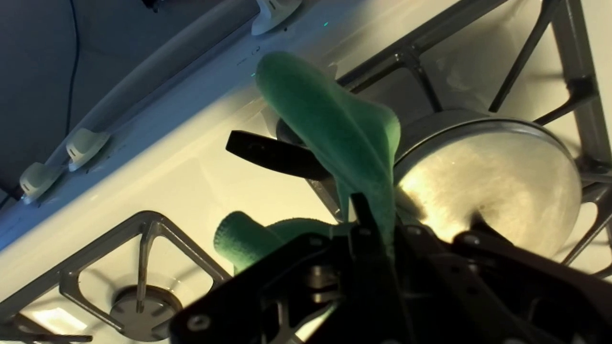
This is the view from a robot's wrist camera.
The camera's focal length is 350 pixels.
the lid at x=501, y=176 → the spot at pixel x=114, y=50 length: 128cm.
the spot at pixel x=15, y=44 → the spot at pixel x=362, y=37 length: 138cm.
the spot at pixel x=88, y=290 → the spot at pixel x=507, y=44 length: 50cm.
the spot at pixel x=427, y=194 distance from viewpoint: 24cm.
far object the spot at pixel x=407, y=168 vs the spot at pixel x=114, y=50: The spot at pixel x=114, y=50.
